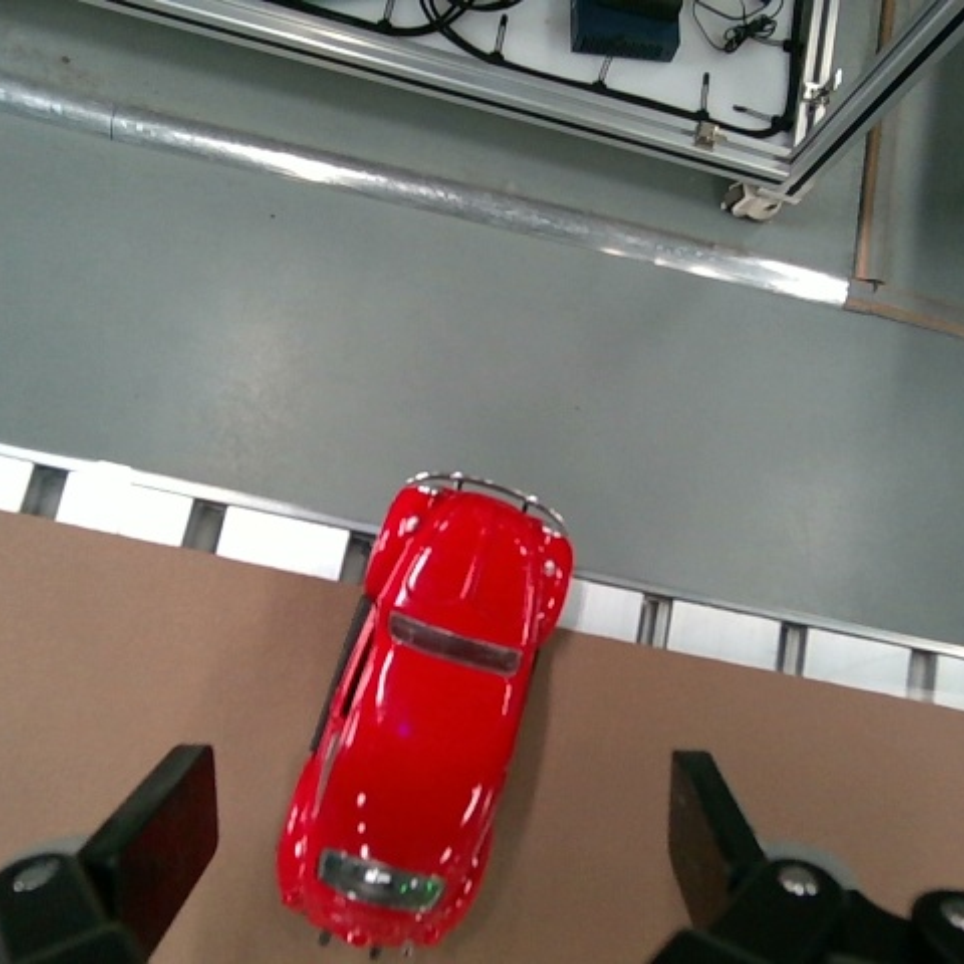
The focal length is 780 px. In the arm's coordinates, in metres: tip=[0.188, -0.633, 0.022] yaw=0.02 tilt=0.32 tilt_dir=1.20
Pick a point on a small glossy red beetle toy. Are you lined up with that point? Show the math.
Small glossy red beetle toy: at (432, 713)
Going straight down, the gripper lands at: (450, 768)
Offset right in the image ≈ -0.004 m
Offset up in the image ≈ 0.012 m
Image right, in the arm's axes = (cos(yaw), sin(yaw)) = (cos(0.02), sin(0.02)) = (1.000, 0.020)
Image up, in the arm's axes = (-sin(yaw), cos(yaw)) = (-0.020, 1.000)
Move = offset right × image right + offset up × image up = -0.004 × (1.000, 0.020) + 0.012 × (-0.020, 1.000) = (-0.004, 0.012) m
Target = tip + move = (0.188, -0.633) + (-0.004, 0.012) = (0.184, -0.621) m
Length of the move = √((-0.004)² + 0.012²) = 0.013 m
Lined up (within 0.02 m)? 0.013 < 0.02, so yes
